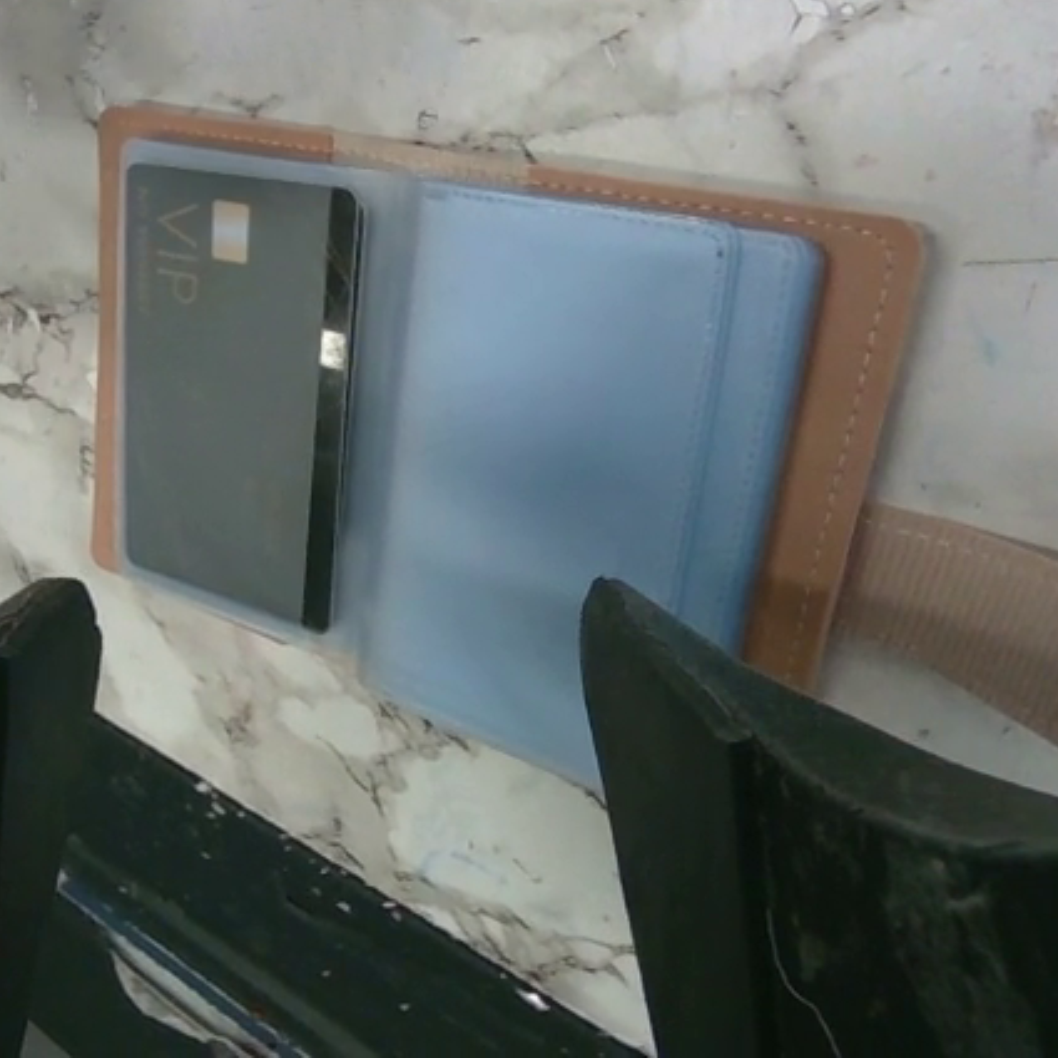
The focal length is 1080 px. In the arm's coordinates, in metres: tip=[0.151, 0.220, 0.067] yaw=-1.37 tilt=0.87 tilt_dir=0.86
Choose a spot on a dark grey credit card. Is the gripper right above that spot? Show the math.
Dark grey credit card: pixel (237, 242)
Going straight down, the gripper lands at: (492, 531)
Error right in the image ≈ -0.055 m
Error up in the image ≈ 0.048 m
Image right, in the arm's axes = (cos(yaw), sin(yaw)) = (cos(-1.37), sin(-1.37)) = (0.199, -0.980)
Image up, in the arm's axes = (-sin(yaw), cos(yaw)) = (0.980, 0.199)
Move = error right × image right + error up × image up = -0.055 × (0.199, -0.980) + 0.048 × (0.980, 0.199) = (0.036, 0.063) m
Target = tip + move = (0.151, 0.220) + (0.036, 0.063) = (0.187, 0.283) m
Distance to move = √(0.036² + 0.063²) = 0.073 m
Lined up (within 0.02 m)? 0.073 ≥ 0.02, so no
